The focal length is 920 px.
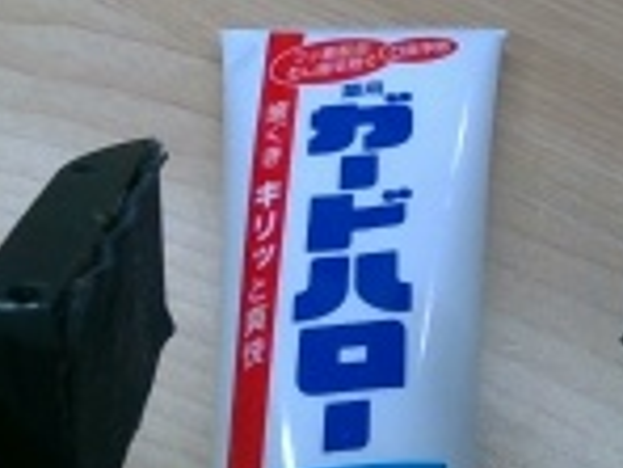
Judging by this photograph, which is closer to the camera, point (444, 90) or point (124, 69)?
point (444, 90)

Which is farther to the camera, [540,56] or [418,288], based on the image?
[540,56]

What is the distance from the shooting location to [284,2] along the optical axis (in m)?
0.210

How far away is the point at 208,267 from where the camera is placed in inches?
7.43

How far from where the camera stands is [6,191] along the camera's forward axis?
0.647ft

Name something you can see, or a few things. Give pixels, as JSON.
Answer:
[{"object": "toothpaste tube", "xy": [351, 339]}]

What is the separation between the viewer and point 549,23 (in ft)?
0.666

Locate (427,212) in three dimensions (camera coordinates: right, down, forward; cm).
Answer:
(2.1, -0.4, 17.0)

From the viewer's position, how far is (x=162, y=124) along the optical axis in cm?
20.1

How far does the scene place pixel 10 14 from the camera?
213 millimetres

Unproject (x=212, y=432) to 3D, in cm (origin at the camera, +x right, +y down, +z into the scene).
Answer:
(-1.9, 3.7, 17.7)

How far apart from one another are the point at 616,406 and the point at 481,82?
68 mm

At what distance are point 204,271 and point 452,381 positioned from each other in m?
0.057

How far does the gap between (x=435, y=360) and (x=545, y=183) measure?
0.052m

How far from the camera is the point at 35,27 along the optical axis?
212 millimetres

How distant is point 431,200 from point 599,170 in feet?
0.141

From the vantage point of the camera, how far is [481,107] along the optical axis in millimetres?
183

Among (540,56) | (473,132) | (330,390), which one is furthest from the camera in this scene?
(540,56)
